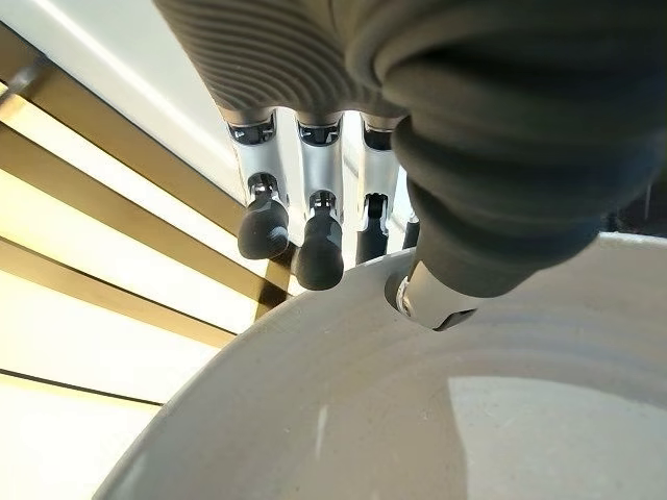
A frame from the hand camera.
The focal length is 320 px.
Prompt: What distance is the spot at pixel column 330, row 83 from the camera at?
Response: 78 millimeters

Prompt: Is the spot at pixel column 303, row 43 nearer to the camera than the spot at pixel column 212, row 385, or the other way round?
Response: The spot at pixel column 303, row 43

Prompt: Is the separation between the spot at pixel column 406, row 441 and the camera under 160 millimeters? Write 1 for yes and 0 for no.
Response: 1

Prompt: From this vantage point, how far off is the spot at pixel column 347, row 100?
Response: 85 millimeters

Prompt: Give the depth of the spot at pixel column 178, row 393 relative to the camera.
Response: 102 millimeters

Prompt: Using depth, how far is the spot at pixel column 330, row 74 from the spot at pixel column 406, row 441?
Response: 125 millimeters

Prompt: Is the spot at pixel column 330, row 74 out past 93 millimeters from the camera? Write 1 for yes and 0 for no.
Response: 0

